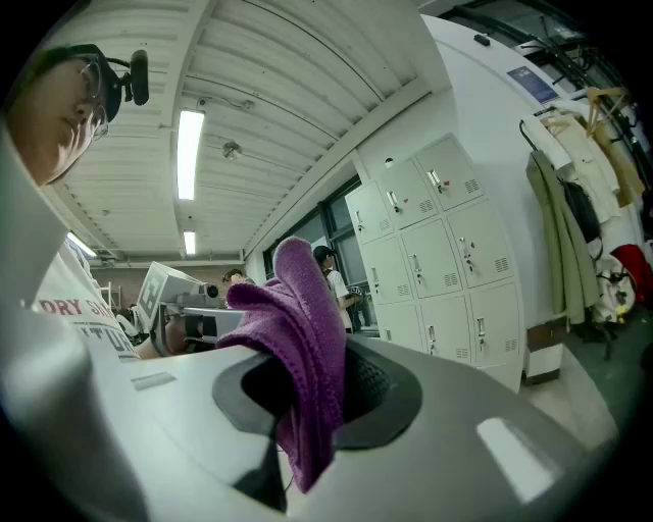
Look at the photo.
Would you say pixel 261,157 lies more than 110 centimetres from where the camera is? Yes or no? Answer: Yes
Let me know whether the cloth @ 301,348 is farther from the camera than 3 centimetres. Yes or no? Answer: Yes
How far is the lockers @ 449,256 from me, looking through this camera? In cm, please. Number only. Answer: 74.6
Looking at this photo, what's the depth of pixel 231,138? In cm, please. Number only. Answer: 131.2
